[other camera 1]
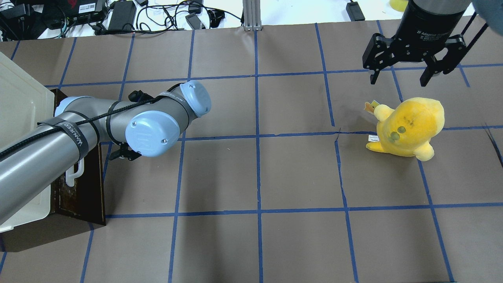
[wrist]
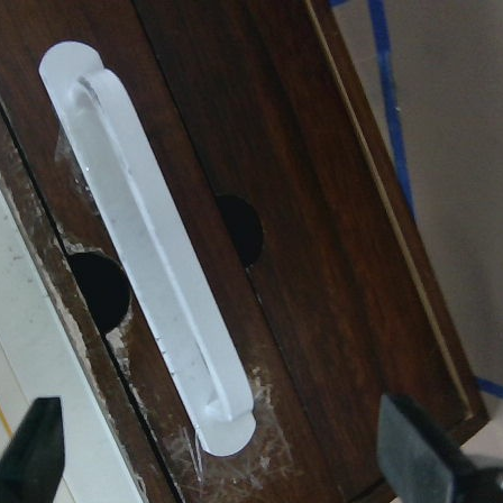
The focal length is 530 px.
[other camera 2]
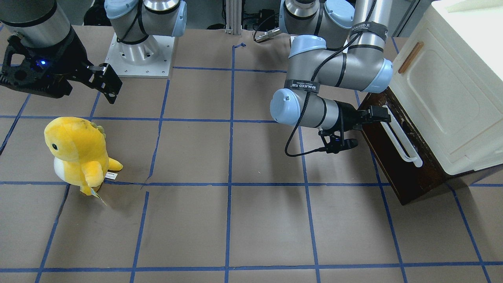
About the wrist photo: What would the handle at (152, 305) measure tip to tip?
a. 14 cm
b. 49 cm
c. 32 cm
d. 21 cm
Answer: d
